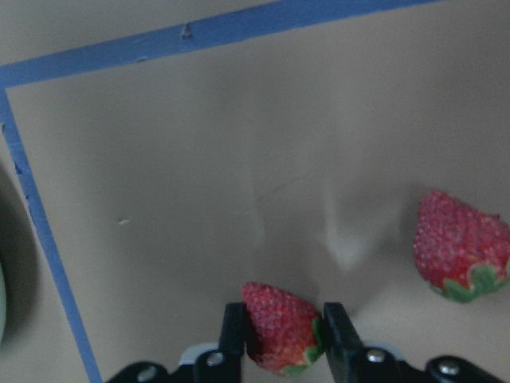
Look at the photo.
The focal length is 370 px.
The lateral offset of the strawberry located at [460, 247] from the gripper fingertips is 5 centimetres right.
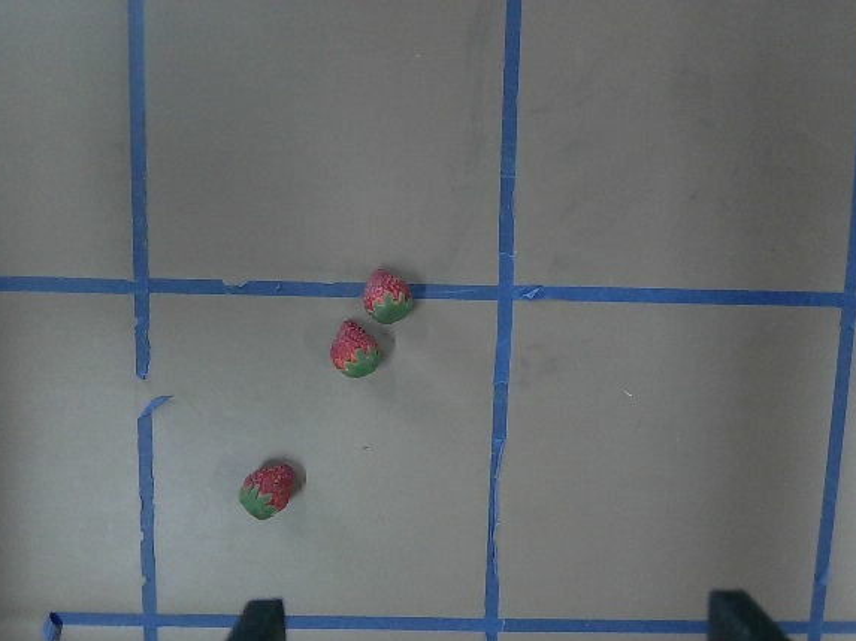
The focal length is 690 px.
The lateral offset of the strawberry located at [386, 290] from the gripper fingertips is 5 centimetres left.
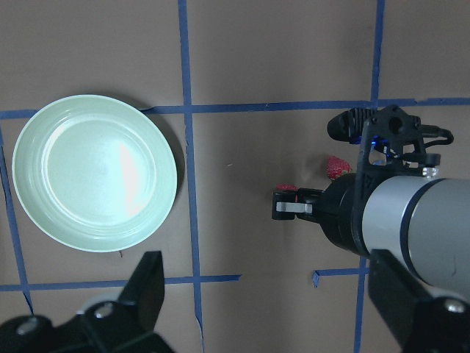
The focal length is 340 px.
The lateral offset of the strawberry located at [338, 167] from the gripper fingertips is 11 centimetres right.
